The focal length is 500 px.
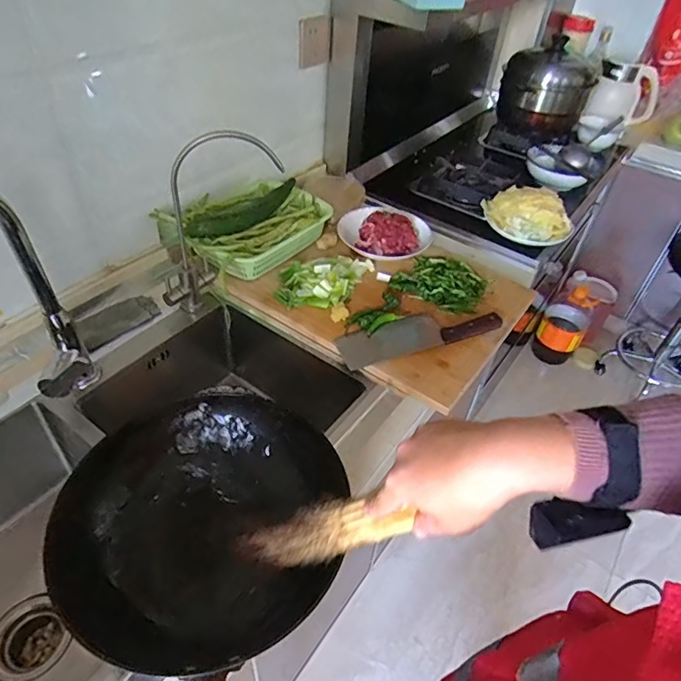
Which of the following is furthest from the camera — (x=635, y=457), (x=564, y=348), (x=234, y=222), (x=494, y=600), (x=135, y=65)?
(x=564, y=348)

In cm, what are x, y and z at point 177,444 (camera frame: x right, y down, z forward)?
(-21.6, 13.7, 66.5)

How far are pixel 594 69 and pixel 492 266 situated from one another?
0.71 meters

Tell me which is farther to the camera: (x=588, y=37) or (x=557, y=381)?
(x=557, y=381)

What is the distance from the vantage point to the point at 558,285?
184.8 cm

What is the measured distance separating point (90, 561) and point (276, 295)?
51.9 centimetres

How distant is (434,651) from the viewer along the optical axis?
1211 mm

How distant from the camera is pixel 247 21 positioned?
37.05 inches

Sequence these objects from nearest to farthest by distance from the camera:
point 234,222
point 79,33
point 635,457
point 635,457 < point 79,33 < point 234,222

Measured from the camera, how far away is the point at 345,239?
1038mm

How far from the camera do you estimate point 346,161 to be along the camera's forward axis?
122.7 centimetres

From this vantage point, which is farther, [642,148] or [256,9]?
[642,148]

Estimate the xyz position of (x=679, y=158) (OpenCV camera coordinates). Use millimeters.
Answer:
(1028, -553, 1517)

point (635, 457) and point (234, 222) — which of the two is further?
point (234, 222)

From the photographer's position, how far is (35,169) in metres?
0.72

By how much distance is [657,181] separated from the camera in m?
1.59

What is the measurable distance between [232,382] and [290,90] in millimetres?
639

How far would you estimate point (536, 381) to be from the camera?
6.189 ft

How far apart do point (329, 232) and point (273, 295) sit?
235mm

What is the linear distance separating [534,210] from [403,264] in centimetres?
32.1

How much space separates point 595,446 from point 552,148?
4.090ft

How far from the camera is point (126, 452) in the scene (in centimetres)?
64.0

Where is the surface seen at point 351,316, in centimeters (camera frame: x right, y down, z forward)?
(2.0, -4.2, 88.8)
